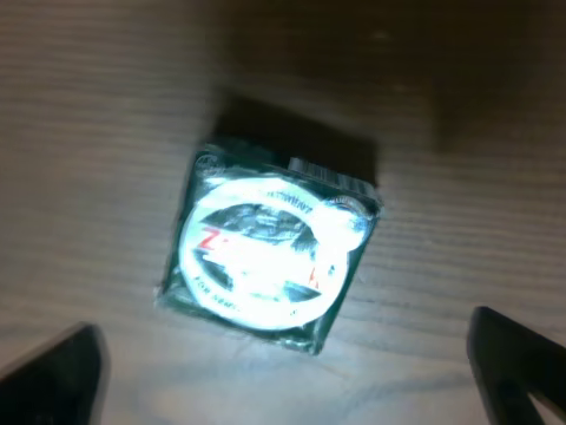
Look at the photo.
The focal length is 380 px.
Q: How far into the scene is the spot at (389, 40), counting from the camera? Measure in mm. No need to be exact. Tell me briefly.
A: Roughly 124 mm from the viewpoint.
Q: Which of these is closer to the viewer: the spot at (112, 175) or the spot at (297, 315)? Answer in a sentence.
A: It's the spot at (297, 315).
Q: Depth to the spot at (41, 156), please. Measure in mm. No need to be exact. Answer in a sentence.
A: The camera is 149 mm from the spot at (41, 156).
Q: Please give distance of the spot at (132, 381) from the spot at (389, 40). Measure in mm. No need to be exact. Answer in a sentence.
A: It comes to 183 mm.
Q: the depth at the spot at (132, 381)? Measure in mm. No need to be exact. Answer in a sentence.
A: It's about 181 mm away.
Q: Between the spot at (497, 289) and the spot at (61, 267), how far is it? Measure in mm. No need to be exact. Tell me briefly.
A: Close to 180 mm.
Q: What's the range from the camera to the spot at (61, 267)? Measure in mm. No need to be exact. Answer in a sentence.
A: That's 164 mm.
